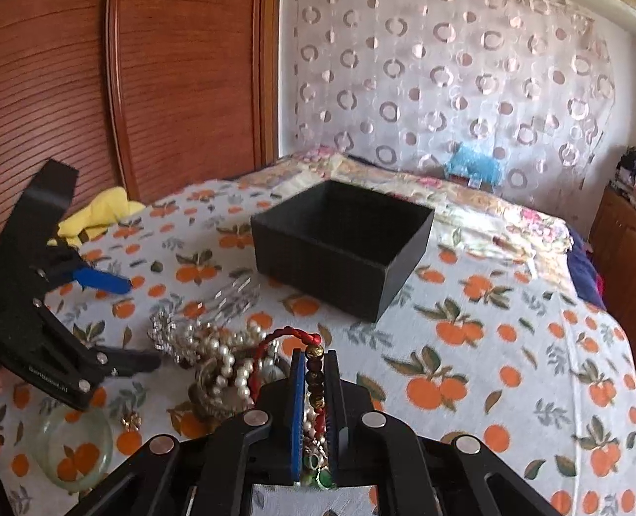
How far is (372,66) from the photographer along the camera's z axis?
1766 mm

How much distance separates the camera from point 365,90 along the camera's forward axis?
1883 millimetres

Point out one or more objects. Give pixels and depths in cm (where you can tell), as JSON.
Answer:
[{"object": "pale green bangle", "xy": [72, 444]}, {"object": "wooden headboard", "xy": [70, 76]}, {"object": "small gold earring", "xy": [131, 417], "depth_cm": 15.5}, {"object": "red cord beaded bracelet", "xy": [313, 396]}]

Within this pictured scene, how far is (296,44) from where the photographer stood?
1879mm

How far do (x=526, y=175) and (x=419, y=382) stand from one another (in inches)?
80.41

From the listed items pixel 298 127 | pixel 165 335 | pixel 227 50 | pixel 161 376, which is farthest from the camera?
pixel 298 127

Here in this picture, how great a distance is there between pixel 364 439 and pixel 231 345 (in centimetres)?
14.9

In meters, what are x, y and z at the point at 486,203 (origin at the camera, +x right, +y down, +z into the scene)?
(0.740, -0.253, 1.171)

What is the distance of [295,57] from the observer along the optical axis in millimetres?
1942

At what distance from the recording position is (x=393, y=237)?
31.9 cm

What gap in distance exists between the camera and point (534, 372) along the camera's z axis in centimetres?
18.8

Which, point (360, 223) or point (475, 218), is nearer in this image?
point (360, 223)

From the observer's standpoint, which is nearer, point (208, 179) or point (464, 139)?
point (208, 179)

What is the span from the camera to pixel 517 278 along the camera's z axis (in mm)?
289

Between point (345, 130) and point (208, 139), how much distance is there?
4.204 ft

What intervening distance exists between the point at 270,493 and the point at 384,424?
4.52 inches

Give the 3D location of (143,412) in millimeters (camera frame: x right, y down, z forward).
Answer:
(-119, 102, 160)

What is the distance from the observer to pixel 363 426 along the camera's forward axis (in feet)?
0.216
